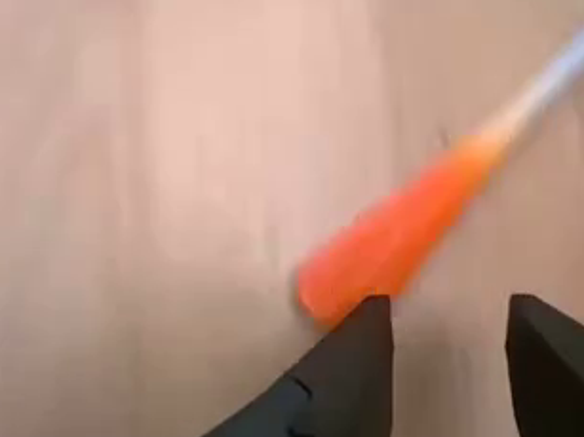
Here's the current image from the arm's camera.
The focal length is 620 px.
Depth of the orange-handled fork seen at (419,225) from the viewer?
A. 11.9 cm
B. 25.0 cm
A.
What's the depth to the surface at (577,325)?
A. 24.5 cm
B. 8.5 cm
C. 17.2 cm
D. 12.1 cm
B.
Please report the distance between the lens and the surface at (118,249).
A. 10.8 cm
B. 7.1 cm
A.
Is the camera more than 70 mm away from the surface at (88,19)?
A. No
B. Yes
B.
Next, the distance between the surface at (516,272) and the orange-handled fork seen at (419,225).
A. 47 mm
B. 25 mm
B.
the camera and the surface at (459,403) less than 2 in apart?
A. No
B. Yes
A.
